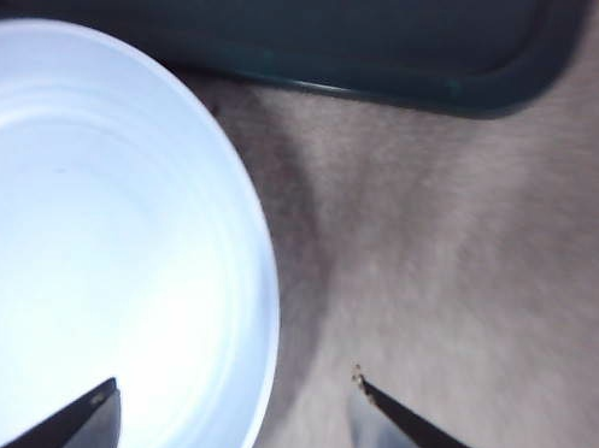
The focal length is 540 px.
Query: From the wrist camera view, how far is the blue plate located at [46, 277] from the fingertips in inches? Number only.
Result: 5.0
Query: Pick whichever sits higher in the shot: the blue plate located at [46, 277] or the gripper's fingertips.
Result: the blue plate located at [46, 277]
